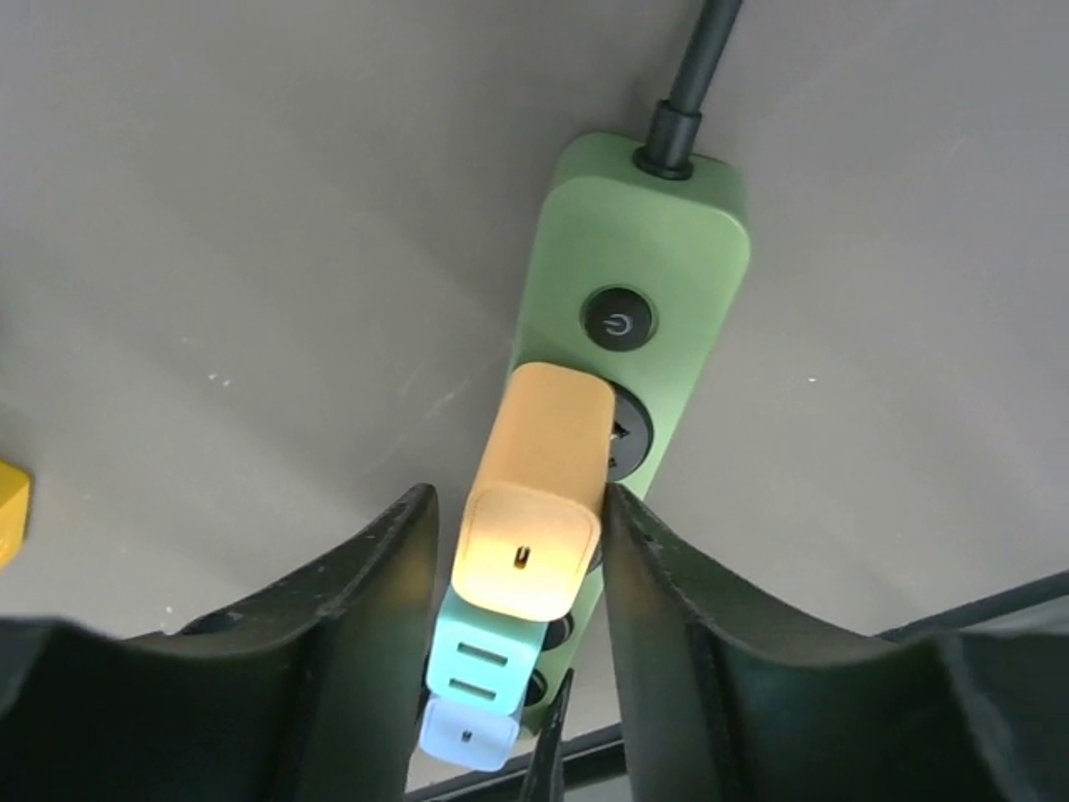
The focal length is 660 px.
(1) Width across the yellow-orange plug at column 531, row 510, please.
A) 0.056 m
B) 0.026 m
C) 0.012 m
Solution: B) 0.026 m
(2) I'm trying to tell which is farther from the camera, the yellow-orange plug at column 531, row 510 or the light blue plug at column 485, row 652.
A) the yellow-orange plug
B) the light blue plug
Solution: B) the light blue plug
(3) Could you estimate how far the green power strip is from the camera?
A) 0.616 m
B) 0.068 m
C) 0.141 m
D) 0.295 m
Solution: C) 0.141 m
